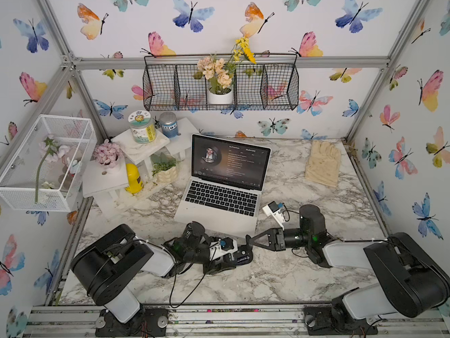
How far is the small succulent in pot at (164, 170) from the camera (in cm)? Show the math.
Opposite edges: (151, 170), (178, 170)
Actual size: about 10.8 cm
Size in pixels = 178 - 151 = 27 px
Focal length: about 260 px
Distance = focal length * actual size / size in pixels = 260 * 10.8 / 27 = 104.0 cm
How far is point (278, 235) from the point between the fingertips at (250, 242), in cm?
9.5
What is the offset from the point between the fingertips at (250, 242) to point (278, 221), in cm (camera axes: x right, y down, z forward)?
8.3, -6.6, -1.3
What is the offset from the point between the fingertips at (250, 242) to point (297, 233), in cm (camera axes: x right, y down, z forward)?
13.4, -3.6, -3.4
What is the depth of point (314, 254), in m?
0.693
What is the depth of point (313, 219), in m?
0.700
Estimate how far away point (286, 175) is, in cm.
110.2
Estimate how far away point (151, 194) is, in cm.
103.9
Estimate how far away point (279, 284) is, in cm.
82.6
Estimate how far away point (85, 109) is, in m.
1.085
